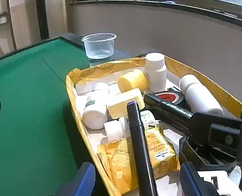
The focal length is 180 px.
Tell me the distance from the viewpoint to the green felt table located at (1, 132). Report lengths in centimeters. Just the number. 24.5
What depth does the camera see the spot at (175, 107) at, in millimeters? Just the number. 188
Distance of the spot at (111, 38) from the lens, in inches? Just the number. 14.5
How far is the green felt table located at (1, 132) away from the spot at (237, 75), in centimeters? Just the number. 97.2
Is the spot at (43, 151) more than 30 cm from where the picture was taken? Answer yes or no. No
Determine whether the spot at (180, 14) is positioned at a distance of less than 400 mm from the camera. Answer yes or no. No
